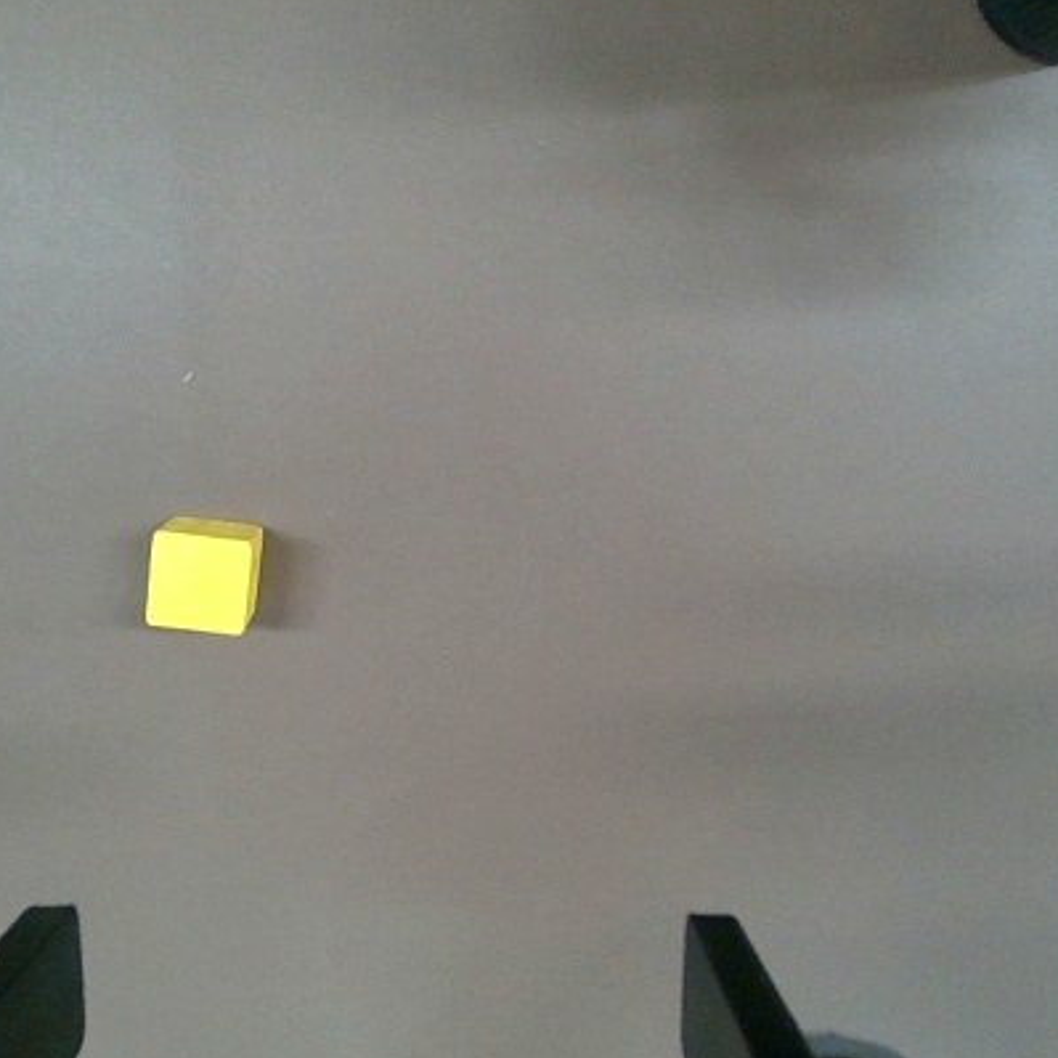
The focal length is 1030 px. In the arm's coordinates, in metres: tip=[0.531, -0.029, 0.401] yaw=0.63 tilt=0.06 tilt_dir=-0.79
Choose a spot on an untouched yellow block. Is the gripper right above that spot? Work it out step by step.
Untouched yellow block: pixel (202, 568)
Where the gripper would land: (425, 542)
Gap right in the picture ≈ -0.111 m
Gap up in the picture ≈ -0.004 m
Picture right, in the arm's axes = (cos(yaw), sin(yaw)) = (cos(0.63), sin(0.63)) = (0.808, 0.589)
Picture up, in the arm's axes = (-sin(yaw), cos(yaw)) = (-0.589, 0.808)
Move = gap right × picture right + gap up × picture up = -0.111 × (0.808, 0.589) + (-0.004) × (-0.589, 0.808) = (-0.087, -0.069) m
Target = tip + move = (0.531, -0.029) + (-0.087, -0.069) = (0.444, -0.098) m
Length of the move = √((-0.087)² + (-0.069)²) = 0.111 m
Lined up (within 0.02 m)? 0.111 ≥ 0.02, so no
